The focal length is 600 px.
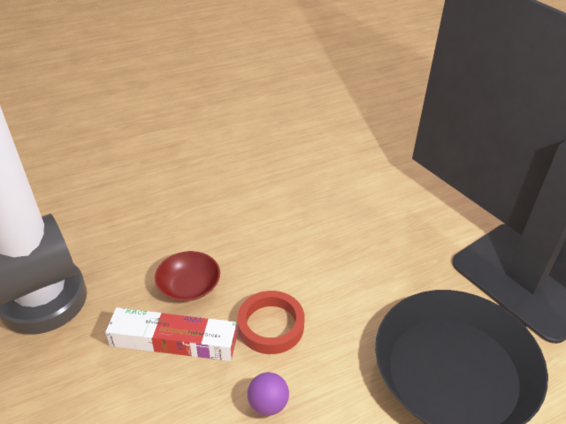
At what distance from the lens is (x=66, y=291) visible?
36.15 inches

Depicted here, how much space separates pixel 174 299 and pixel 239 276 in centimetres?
12.0

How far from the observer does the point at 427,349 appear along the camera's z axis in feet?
2.906

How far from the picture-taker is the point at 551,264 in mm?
922

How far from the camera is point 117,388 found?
0.838m

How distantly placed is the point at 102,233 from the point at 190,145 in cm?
29.0

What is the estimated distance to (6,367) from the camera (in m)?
0.860

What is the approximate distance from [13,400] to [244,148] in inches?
25.26

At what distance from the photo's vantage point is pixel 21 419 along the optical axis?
2.636 feet

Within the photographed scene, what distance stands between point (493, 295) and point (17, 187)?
72.7 cm

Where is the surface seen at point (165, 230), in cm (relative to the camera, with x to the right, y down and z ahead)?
(-20.8, 3.4, 106.5)

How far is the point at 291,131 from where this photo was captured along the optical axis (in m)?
1.295

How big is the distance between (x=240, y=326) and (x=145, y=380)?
153mm

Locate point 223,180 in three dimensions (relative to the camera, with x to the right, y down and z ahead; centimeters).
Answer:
(-11.7, -6.1, 116.9)

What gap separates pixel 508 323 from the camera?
34.85 inches

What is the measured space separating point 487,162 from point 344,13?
3.053 ft

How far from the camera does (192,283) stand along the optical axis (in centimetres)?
97.3

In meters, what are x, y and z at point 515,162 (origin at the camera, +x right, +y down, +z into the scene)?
(0.359, -0.077, 0.911)
